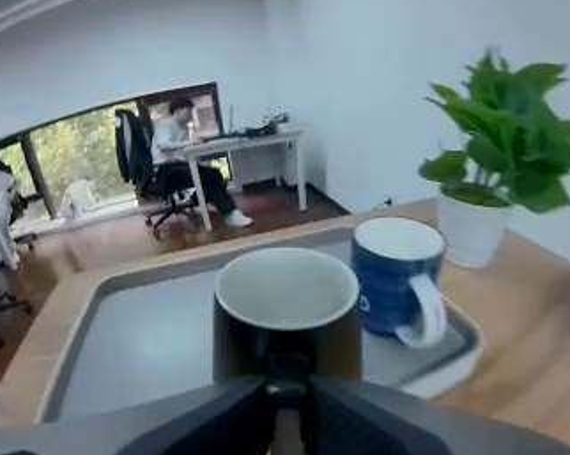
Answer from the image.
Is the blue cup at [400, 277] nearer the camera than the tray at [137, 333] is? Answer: yes
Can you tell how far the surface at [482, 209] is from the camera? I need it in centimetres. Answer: approximately 27.9 cm
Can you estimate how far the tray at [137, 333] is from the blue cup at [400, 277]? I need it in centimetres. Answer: approximately 26.6 cm
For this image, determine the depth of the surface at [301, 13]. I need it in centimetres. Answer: approximately 208.6 cm
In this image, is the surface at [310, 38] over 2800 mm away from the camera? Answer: no
